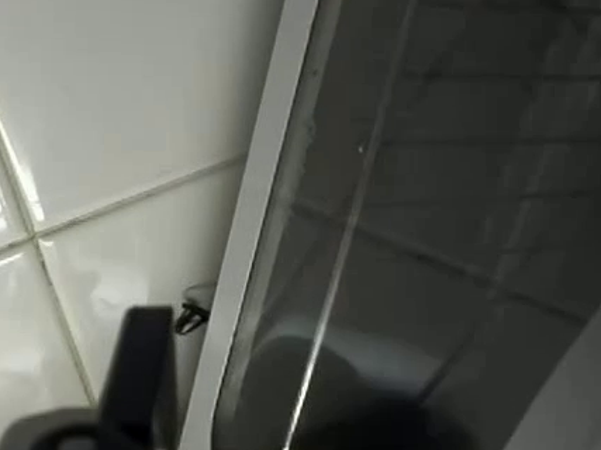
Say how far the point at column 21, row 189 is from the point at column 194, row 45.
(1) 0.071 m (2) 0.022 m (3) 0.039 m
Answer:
(1)
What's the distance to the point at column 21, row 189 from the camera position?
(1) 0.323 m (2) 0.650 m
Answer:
(1)
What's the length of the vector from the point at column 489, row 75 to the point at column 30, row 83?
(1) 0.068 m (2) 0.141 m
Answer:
(2)
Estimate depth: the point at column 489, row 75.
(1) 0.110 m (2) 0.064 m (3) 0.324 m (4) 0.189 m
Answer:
(3)
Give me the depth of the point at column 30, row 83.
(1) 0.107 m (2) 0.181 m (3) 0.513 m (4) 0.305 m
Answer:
(4)
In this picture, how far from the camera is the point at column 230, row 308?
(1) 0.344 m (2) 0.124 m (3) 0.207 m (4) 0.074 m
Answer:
(1)
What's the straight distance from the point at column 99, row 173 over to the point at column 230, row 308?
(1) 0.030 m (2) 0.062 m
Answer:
(2)
